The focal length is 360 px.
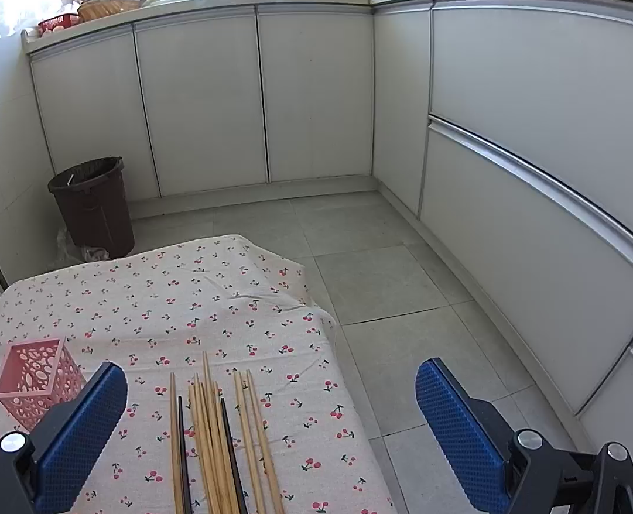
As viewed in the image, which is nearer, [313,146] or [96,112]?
[96,112]

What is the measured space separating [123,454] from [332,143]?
119.7 cm

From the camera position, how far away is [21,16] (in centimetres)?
69.7

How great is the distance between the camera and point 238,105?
1.122m

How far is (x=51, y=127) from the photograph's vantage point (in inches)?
37.84

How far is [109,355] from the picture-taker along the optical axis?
39.6 centimetres

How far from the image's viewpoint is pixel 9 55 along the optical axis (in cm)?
68.3

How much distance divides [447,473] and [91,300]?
0.656 meters

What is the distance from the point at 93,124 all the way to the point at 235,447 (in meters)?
1.172

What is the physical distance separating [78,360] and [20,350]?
4.52 inches

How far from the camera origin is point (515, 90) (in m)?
0.565

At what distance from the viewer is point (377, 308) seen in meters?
0.878

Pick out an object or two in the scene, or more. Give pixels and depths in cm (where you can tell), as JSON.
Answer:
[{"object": "holder", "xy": [37, 389]}, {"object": "chopsticks", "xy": [228, 470], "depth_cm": 28.3}]

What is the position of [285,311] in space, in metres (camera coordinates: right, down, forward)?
(-0.041, 0.074, 0.483)

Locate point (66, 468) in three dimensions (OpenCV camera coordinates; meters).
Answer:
(-0.059, 0.052, 0.060)

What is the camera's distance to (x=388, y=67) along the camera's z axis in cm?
105.6

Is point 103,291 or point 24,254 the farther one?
point 24,254

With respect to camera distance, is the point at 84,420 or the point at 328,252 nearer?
the point at 84,420
